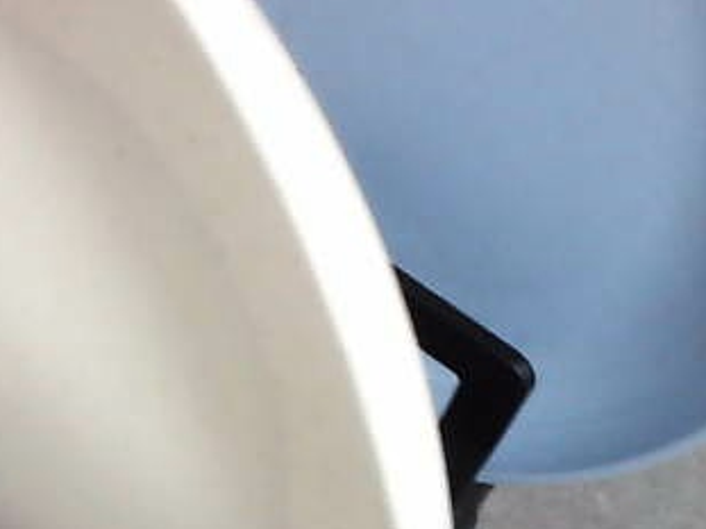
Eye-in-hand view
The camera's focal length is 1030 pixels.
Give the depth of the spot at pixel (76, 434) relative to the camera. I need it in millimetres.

154 mm

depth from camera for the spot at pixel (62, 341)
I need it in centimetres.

15.1 cm

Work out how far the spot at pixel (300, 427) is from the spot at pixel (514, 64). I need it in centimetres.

13.6 cm

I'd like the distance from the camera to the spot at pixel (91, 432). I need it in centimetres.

15.3 cm

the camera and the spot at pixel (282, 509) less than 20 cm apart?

yep

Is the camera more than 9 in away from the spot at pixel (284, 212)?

nope

